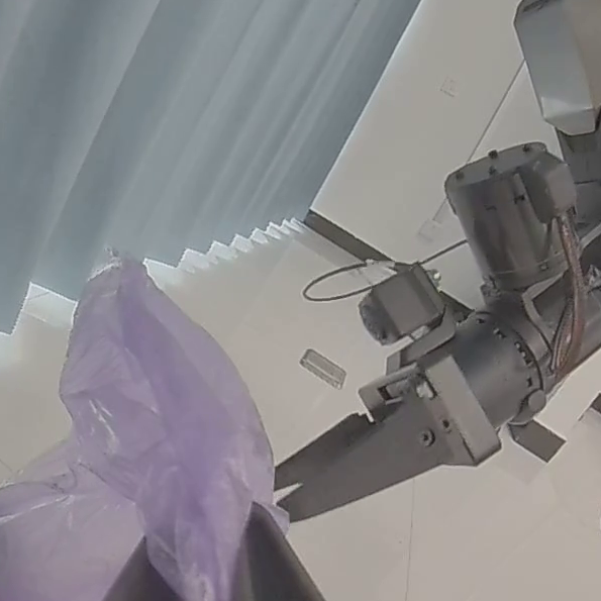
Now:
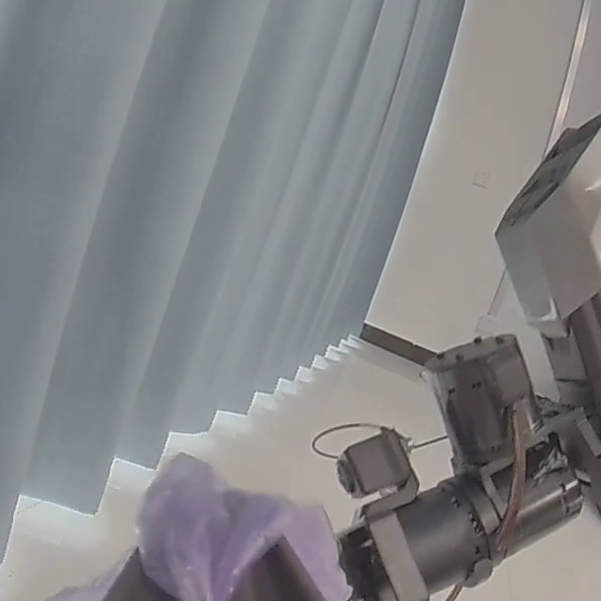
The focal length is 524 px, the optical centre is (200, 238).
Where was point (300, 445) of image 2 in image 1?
[227, 308]
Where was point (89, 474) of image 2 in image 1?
[5, 293]
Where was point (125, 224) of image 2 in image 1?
[69, 29]
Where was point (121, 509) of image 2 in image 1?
[40, 339]
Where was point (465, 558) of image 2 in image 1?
moved
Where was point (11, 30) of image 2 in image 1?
out of view
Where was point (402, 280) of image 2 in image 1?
[352, 177]
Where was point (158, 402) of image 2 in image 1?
[83, 233]
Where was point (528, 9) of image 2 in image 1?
out of view
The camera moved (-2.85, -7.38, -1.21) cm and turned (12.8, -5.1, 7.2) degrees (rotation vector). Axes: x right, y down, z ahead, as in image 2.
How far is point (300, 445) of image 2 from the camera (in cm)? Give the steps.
In image 1: (227, 308)
Lens distortion: too large to triangulate
Depth ≈ 124.5 cm
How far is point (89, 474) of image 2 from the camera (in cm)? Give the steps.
In image 1: (5, 293)
Lens distortion: too large to triangulate
Depth ≈ 69.8 cm
